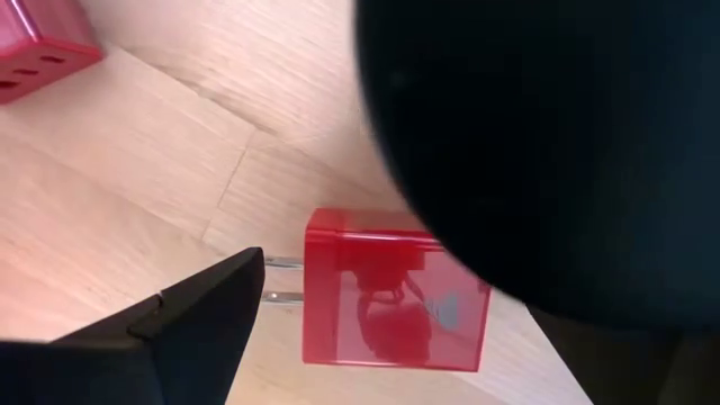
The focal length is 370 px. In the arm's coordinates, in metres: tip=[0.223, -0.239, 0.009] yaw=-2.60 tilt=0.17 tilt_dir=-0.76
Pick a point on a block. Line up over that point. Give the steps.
Block: at (393, 309)
Going straight down, the gripper lands at: (392, 263)
Error right in the picture ≈ 0.001 m
Error up in the picture ≈ -0.014 m
Picture right, in the arm's axes = (cos(yaw), sin(yaw)) = (cos(-2.60), sin(-2.60)) = (-0.857, -0.516)
Picture up, in the arm's axes = (-sin(yaw), cos(yaw)) = (0.516, -0.857)
Move = error right · picture right + error up · picture up = 0.001 · (-0.857, -0.516) + (-0.014) · (0.516, -0.857) = (-0.008, 0.011) m
New position = tip + move = (0.223, -0.239) + (-0.008, 0.011) = (0.215, -0.228) m
Distance to move = √((-0.008)² + 0.011²) = 0.014 m
Lined up before moving (within 0.02 m)? 0.014 < 0.02, so yes
